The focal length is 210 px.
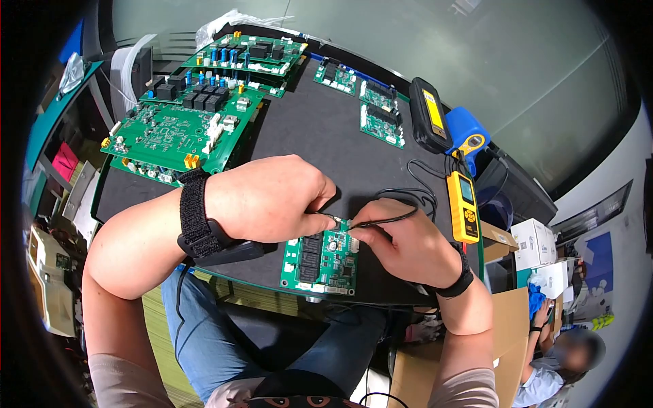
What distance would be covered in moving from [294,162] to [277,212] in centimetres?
4.9

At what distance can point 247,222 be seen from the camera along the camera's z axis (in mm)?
133

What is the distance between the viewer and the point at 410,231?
0.190 metres

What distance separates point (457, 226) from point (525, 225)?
0.628 meters

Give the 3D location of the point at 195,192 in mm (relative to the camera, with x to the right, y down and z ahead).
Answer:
(-100, -10, 117)

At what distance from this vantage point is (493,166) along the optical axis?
76.6cm

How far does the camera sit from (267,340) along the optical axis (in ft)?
1.701

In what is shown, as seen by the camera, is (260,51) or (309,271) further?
(260,51)

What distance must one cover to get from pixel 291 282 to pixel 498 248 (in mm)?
942

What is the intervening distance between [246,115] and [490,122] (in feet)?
4.464

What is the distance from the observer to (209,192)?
0.122 metres

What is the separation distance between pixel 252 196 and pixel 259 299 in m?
0.968

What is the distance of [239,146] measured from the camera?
0.241 metres

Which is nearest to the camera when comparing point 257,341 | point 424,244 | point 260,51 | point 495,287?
point 424,244

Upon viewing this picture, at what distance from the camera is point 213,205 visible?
4.67 inches

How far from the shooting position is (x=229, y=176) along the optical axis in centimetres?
13.7

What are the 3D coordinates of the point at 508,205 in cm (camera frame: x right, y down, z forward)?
(66.4, -0.7, 63.5)

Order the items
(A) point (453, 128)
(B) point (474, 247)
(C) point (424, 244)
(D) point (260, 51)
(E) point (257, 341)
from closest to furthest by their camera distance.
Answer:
(C) point (424, 244)
(D) point (260, 51)
(B) point (474, 247)
(A) point (453, 128)
(E) point (257, 341)

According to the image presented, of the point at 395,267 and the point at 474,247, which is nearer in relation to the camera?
the point at 395,267

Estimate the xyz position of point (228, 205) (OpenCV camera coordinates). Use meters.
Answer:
(-0.075, -0.001, 0.124)

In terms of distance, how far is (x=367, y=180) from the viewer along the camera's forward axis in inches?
12.19

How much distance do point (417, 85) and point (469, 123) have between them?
0.530 ft
